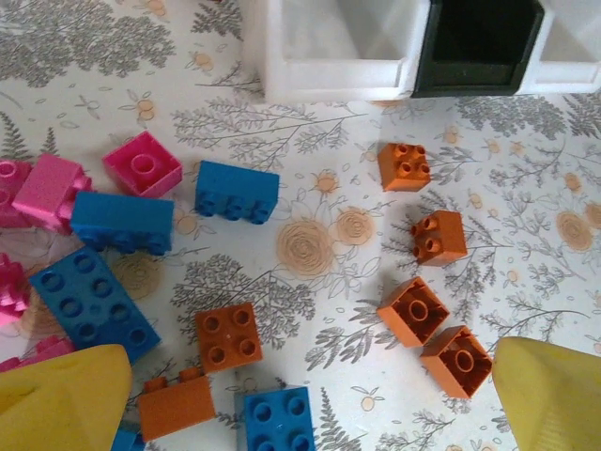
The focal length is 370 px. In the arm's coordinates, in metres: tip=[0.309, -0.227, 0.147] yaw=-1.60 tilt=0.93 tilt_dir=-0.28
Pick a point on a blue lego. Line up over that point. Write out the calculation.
Blue lego: at (235, 193)
Going straight down, the gripper lands at: (239, 379)
Error right in the image ≈ -0.013 m
Error up in the image ≈ 0.099 m
Image right, in the arm's axes = (cos(yaw), sin(yaw)) = (cos(-1.60), sin(-1.60)) = (-0.029, -1.000)
Image up, in the arm's axes = (-sin(yaw), cos(yaw)) = (1.000, -0.029)
Move = error right * image right + error up * image up = -0.013 * (-0.029, -1.000) + 0.099 * (1.000, -0.029) = (0.099, 0.010) m
Target = tip + move = (0.309, -0.227) + (0.099, 0.010) = (0.408, -0.217) m
Distance to move = sqrt(0.099^2 + 0.010^2) = 0.100 m
Lined up before the move (within 0.02 m)? 0.100 >= 0.02, so no
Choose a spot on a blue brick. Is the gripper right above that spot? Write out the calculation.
Blue brick: at (80, 290)
Going straight down, the gripper lands at: (239, 379)
Error right in the image ≈ -0.084 m
Error up in the image ≈ 0.041 m
Image right, in the arm's axes = (cos(yaw), sin(yaw)) = (cos(-1.60), sin(-1.60)) = (-0.029, -1.000)
Image up, in the arm's axes = (-sin(yaw), cos(yaw)) = (1.000, -0.029)
Move = error right * image right + error up * image up = -0.084 * (-0.029, -1.000) + 0.041 * (1.000, -0.029) = (0.043, 0.083) m
Target = tip + move = (0.309, -0.227) + (0.043, 0.083) = (0.352, -0.144) m
Distance to move = sqrt(0.043^2 + 0.083^2) = 0.093 m
Lined up (within 0.02 m)? 0.093 >= 0.02, so no
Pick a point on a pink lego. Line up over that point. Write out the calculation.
Pink lego: at (141, 166)
Going straight down, the gripper lands at: (239, 379)
Error right in the image ≈ -0.067 m
Error up in the image ≈ 0.116 m
Image right, in the arm's axes = (cos(yaw), sin(yaw)) = (cos(-1.60), sin(-1.60)) = (-0.029, -1.000)
Image up, in the arm's axes = (-sin(yaw), cos(yaw)) = (1.000, -0.029)
Move = error right * image right + error up * image up = -0.067 * (-0.029, -1.000) + 0.116 * (1.000, -0.029) = (0.118, 0.064) m
Target = tip + move = (0.309, -0.227) + (0.118, 0.064) = (0.427, -0.163) m
Distance to move = sqrt(0.118^2 + 0.064^2) = 0.134 m
Lined up before the move (within 0.02 m)? 0.134 >= 0.02, so no
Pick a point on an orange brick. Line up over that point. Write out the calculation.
Orange brick: at (455, 359)
Going straight down, the gripper lands at: (239, 379)
Error right in the image ≈ 0.129 m
Error up in the image ≈ 0.011 m
Image right, in the arm's axes = (cos(yaw), sin(yaw)) = (cos(-1.60), sin(-1.60)) = (-0.029, -1.000)
Image up, in the arm's axes = (-sin(yaw), cos(yaw)) = (1.000, -0.029)
Move = error right * image right + error up * image up = 0.129 * (-0.029, -1.000) + 0.011 * (1.000, -0.029) = (0.007, -0.129) m
Target = tip + move = (0.309, -0.227) + (0.007, -0.129) = (0.316, -0.356) m
Distance to move = sqrt(0.007^2 + (-0.129)^2) = 0.129 m
Lined up before the move (within 0.02 m)? 0.129 >= 0.02, so no
